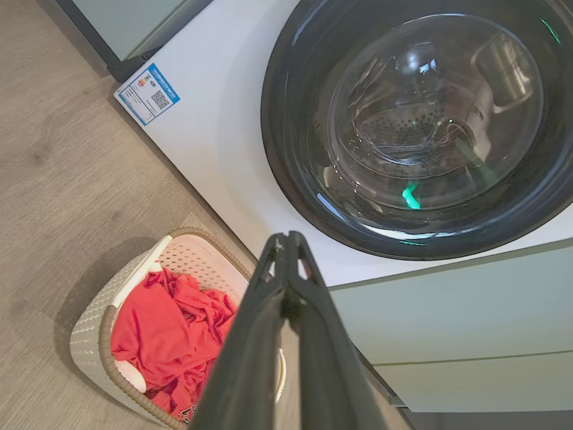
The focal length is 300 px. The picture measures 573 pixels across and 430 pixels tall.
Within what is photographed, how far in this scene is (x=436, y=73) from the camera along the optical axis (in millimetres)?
392

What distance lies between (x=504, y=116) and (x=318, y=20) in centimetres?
28.2

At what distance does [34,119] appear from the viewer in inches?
17.77

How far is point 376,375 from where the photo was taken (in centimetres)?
105.2

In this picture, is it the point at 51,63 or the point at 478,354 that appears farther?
the point at 478,354

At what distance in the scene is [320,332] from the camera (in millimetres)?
71

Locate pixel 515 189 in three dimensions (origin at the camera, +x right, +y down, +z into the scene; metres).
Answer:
(0.337, -0.037, 0.430)

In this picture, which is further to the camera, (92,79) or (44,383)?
(92,79)

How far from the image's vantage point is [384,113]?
449mm

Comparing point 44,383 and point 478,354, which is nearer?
point 44,383

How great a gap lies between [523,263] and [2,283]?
2.705ft

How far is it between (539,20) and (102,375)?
604 millimetres

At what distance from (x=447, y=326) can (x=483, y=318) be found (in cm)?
8.9

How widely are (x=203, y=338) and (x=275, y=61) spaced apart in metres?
0.439

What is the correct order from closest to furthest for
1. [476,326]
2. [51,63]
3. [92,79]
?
[51,63] → [92,79] → [476,326]

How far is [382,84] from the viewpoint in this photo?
42.3 cm

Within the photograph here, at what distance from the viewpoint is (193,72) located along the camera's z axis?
465mm

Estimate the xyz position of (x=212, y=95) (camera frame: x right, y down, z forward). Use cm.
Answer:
(-11.9, -19.3, 48.2)

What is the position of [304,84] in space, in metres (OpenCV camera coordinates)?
(0.025, -0.183, 0.417)

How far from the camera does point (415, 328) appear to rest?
79.3 cm

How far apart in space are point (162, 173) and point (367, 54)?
442mm

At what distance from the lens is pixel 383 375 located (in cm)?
104.3

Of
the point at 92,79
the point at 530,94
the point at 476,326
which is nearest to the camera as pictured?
the point at 530,94
